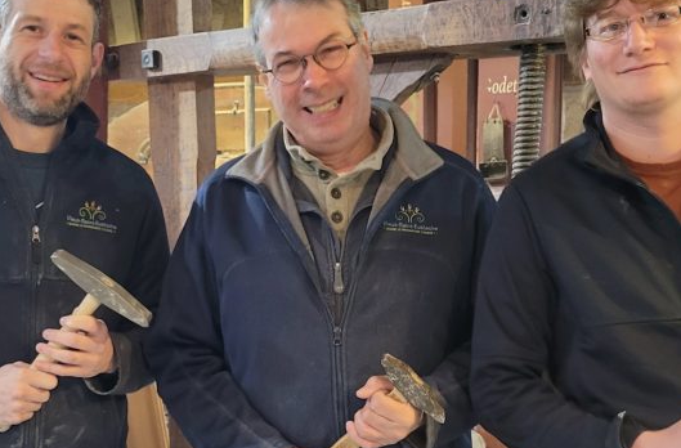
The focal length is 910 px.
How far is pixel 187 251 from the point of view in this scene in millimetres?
1445

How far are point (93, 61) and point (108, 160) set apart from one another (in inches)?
6.4

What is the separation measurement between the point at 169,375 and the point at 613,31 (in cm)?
82

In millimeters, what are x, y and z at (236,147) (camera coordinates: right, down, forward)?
(-579, -423, 5164)

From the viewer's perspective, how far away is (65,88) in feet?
4.83

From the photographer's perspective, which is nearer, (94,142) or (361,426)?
(361,426)

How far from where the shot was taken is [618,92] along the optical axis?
1.17 m

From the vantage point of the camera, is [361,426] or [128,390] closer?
[361,426]

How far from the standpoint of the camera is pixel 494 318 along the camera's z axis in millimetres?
1200

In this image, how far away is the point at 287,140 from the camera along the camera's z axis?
143 cm

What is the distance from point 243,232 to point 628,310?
1.91 feet

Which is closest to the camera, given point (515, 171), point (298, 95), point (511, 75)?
point (298, 95)

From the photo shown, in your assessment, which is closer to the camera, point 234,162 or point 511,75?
point 234,162

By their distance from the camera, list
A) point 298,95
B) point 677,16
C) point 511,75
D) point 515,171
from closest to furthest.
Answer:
point 677,16
point 298,95
point 515,171
point 511,75

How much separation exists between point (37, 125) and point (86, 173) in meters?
0.10

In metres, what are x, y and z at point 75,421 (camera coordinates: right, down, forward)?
(-0.41, 0.31, 1.43)

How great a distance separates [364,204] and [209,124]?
2.95 feet

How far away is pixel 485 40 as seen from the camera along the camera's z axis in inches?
64.2

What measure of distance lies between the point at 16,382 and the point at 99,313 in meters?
0.22

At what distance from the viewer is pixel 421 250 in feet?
4.43

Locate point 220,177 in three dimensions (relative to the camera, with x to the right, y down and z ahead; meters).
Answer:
(-0.19, -0.07, 1.46)

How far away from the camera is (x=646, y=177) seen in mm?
1235

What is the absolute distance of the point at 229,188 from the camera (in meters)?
1.45
